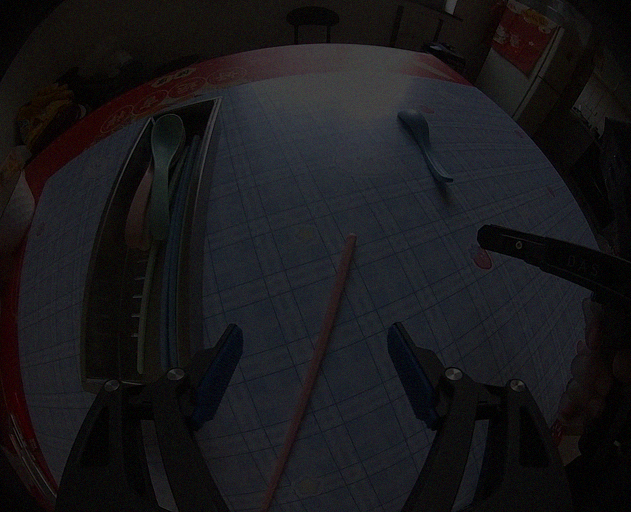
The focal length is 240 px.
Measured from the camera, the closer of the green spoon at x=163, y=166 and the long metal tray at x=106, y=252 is the long metal tray.
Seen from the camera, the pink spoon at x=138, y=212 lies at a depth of 16.1 centimeters.
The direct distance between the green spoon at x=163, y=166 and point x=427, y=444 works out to 31.9 centimeters.
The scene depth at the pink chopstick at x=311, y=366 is 14.9 centimeters.
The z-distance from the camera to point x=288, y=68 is 32.2 centimeters.
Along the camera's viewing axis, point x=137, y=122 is 25.5 centimeters out.
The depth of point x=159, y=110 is 26.6 centimeters.
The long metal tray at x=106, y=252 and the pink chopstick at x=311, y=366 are 18.1 centimeters apart.
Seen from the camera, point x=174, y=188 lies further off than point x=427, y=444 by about 7.2 centimeters.
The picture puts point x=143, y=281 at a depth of 16.4 centimeters.
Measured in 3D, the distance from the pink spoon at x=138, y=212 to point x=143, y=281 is 5.8 centimeters.
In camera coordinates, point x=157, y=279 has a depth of 16.6 centimeters.
